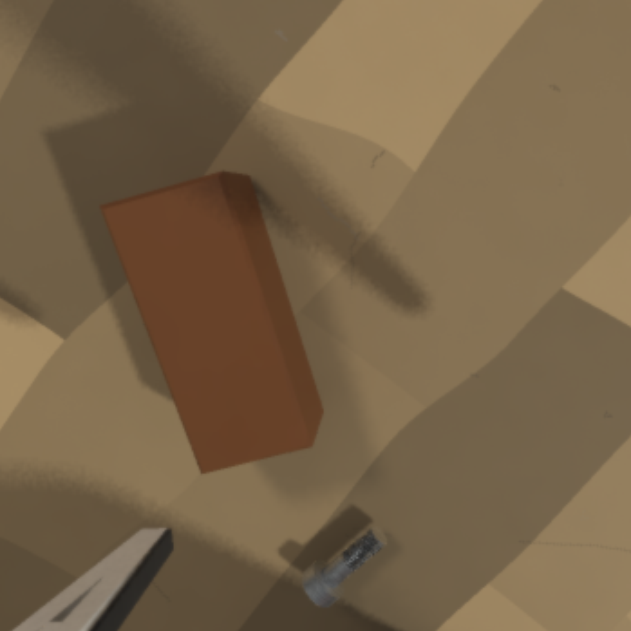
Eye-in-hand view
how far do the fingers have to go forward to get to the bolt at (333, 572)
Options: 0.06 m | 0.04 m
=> 0.04 m
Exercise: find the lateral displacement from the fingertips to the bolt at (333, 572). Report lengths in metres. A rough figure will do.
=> 0.02 m left.
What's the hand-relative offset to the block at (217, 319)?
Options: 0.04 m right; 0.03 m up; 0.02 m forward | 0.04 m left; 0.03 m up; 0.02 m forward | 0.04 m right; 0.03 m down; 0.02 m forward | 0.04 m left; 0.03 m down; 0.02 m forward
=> 0.04 m left; 0.03 m up; 0.02 m forward
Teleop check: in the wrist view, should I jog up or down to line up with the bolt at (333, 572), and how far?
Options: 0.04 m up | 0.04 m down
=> 0.04 m down
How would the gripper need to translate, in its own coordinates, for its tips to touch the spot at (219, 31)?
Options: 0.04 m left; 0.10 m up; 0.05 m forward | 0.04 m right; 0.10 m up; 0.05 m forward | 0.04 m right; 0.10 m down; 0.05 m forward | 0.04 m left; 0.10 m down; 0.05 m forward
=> 0.04 m left; 0.10 m up; 0.05 m forward
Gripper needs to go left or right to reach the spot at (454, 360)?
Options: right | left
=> right
